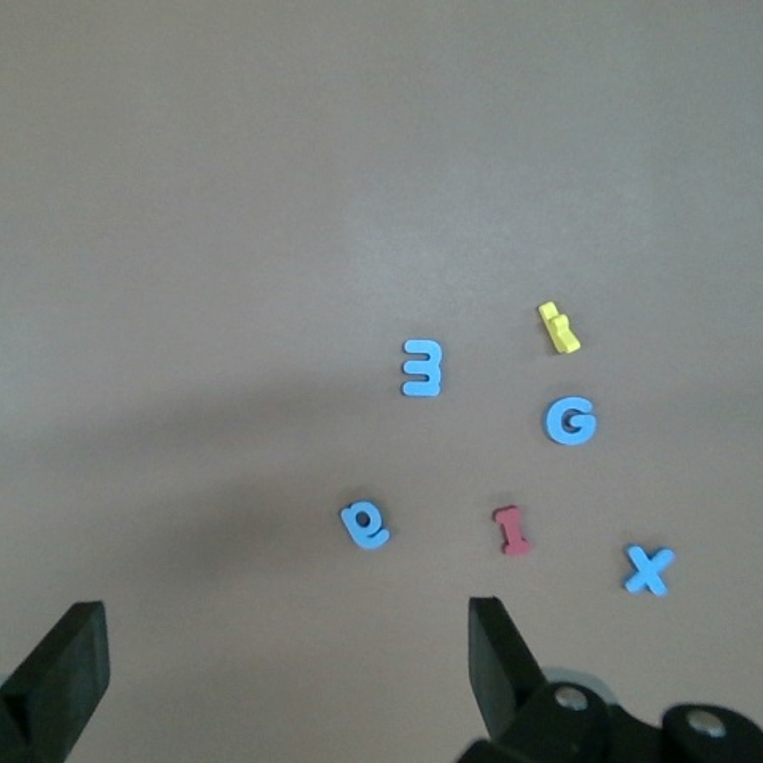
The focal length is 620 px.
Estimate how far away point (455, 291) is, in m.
0.400
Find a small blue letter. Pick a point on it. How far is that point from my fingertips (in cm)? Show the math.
Where the fingertips would meet: at (288, 608), depth ≈ 16.4 cm
Small blue letter: at (369, 536), depth ≈ 41.3 cm
Forward = object depth - fingertip depth = 41.3 - 16.4 = 24.9 cm
Right of the fingertips ≈ 3.8 cm
Down from the fingertips ≈ 4.3 cm
Distance = √(forward² + right² + down²) = √(24.9² + 3.8² + 4.3²) = 25.6 cm
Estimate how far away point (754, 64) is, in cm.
37.8
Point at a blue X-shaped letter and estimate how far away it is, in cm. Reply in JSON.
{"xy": [649, 568], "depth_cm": 40.3}
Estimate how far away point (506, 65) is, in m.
0.385
